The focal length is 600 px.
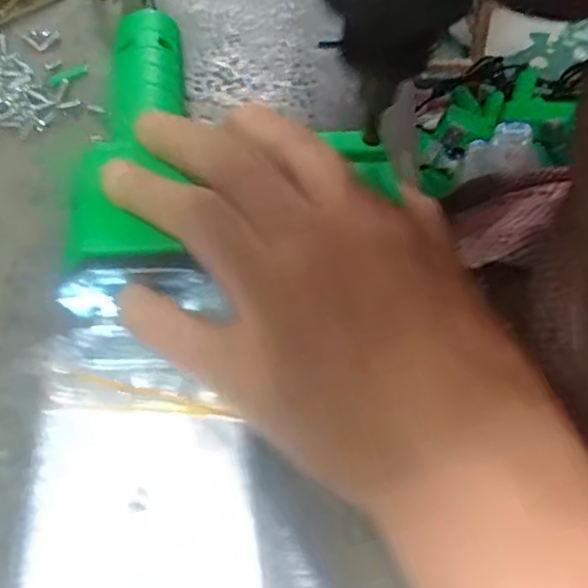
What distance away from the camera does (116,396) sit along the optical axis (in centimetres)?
17.7

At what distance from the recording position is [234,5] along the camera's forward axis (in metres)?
0.34

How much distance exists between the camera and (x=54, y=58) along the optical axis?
301 millimetres

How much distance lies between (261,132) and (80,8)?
0.22 m

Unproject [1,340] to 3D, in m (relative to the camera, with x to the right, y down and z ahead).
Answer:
(-0.112, 0.018, 0.214)

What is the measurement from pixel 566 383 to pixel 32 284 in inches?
8.48

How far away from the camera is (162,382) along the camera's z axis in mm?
178

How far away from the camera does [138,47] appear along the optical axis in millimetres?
250

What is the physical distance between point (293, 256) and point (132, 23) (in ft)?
0.55

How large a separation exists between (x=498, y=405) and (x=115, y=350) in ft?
0.35

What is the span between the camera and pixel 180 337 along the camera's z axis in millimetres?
162

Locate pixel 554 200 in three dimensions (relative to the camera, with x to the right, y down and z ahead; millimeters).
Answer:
(152, -59, 393)

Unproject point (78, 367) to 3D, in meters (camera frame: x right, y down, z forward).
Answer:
(-0.067, 0.022, 0.178)

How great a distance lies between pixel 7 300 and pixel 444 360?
0.16 m

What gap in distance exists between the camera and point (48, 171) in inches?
10.29

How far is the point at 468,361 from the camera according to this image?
0.17 meters

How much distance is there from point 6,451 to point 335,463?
111 mm

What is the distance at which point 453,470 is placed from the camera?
0.528 ft
